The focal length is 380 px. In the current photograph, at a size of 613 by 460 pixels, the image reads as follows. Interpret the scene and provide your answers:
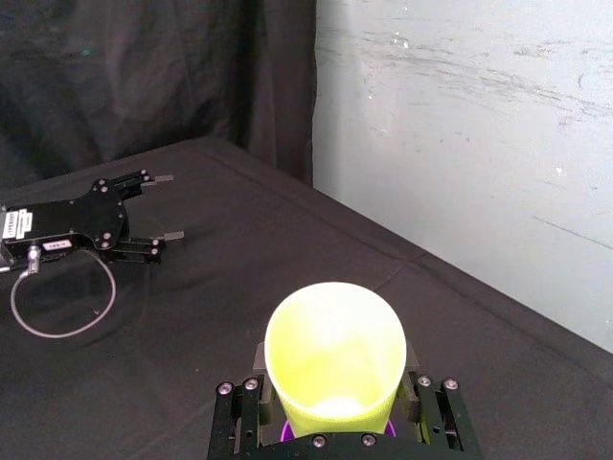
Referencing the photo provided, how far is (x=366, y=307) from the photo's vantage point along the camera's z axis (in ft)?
0.558

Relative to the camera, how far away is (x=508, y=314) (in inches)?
15.38

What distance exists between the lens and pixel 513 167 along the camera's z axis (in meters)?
0.613

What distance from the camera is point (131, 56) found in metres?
0.659

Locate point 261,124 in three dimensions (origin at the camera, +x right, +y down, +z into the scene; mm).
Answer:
(-110, -256, 860)

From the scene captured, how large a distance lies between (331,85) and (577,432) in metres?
0.794

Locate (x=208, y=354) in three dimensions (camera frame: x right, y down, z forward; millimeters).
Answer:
(-100, 115, 367)

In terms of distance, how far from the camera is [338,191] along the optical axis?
3.345 ft

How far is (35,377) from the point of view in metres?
0.352

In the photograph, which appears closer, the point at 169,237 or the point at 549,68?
the point at 169,237

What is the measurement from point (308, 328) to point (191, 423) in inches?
7.94

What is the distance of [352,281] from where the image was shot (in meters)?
0.444

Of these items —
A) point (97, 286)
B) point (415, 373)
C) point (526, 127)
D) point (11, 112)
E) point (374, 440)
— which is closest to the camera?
point (374, 440)

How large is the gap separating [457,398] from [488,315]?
10.94 inches

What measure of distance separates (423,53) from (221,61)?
38.1 cm

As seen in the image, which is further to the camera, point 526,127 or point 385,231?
point 526,127

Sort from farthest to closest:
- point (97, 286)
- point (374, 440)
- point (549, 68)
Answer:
point (549, 68) → point (97, 286) → point (374, 440)

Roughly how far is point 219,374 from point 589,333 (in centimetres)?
60.7

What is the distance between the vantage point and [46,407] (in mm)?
327

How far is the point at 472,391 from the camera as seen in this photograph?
325 mm

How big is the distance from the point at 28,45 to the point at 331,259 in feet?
1.972

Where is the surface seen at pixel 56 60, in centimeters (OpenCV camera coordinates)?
(-42.7, -29.4, 62.7)
